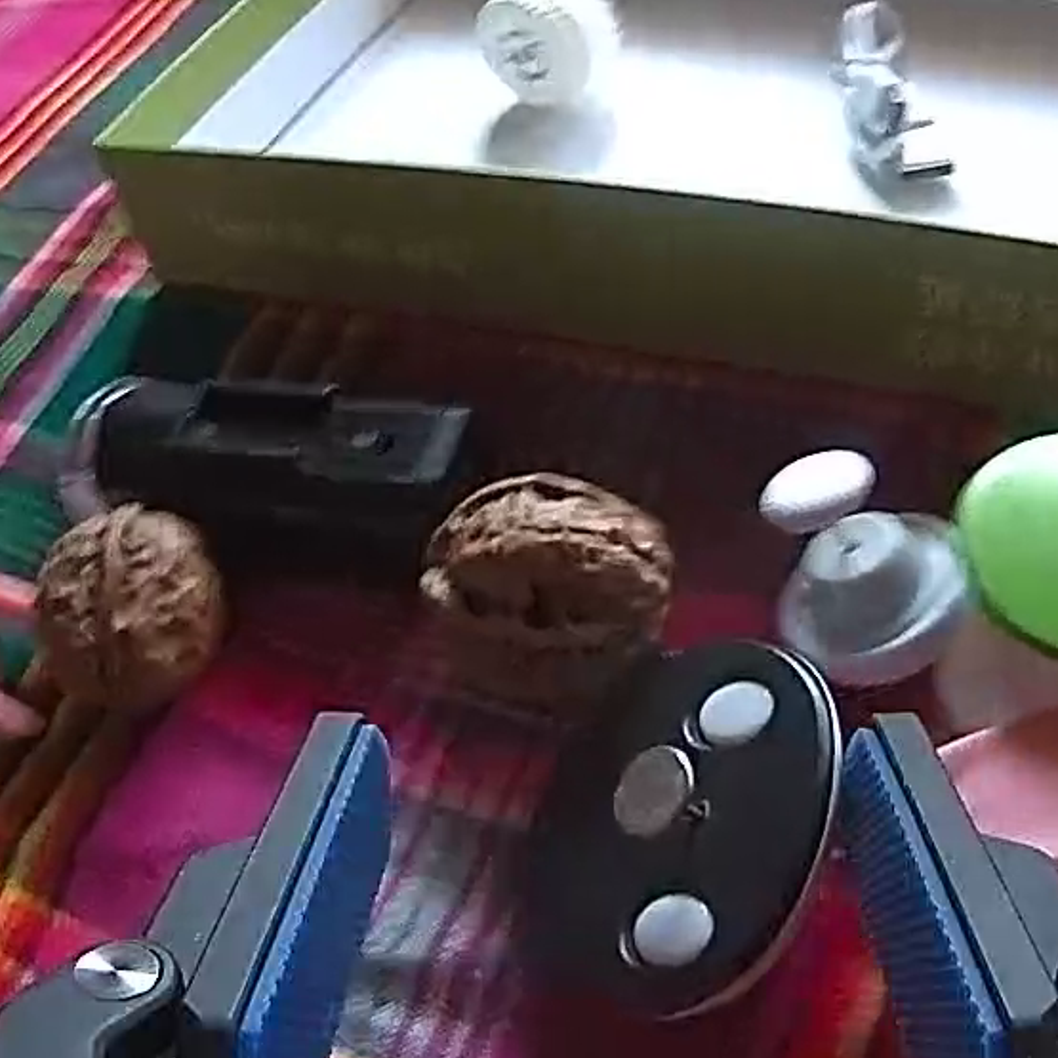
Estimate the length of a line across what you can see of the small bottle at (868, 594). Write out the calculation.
True size ≈ 2.9 cm
Endpoints: (850, 451), (880, 685)
Size in pixels = √((880 − 850)² + (685 − 451)²) = 236 px
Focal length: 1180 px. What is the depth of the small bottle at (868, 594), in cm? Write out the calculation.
Distance = focal length × true size / size in pixels = 1180 × 2.9 / 236 = 14.5 cm
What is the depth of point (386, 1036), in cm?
12.7
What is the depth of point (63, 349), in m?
0.223
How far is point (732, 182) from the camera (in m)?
0.224
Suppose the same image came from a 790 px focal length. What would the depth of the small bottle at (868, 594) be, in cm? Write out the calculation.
Distance = focal length × true size / size in pixels = 790 × 2.9 / 236 = 9.7 cm
